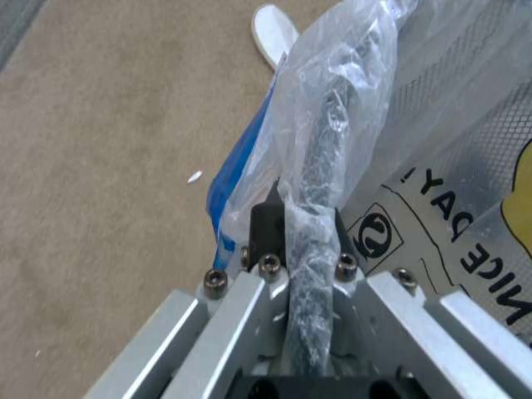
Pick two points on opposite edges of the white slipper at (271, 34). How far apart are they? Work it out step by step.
Actual span ≈ 9.4 cm
Edges: (256, 45), (291, 20)
Span in the image = √((291 - 256)² + (45 - 20)²) = 43 px
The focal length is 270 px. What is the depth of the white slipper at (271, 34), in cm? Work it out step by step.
Distance = focal length · actual span / span in the image = 270 · 9.4 / 43 = 59.0 cm
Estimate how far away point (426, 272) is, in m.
0.233
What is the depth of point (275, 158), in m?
0.147
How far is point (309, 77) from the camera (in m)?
0.120
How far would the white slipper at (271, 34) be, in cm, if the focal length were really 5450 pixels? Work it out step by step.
Distance = focal length · actual span / span in the image = 5450 · 9.4 / 43 = 1191.4 cm
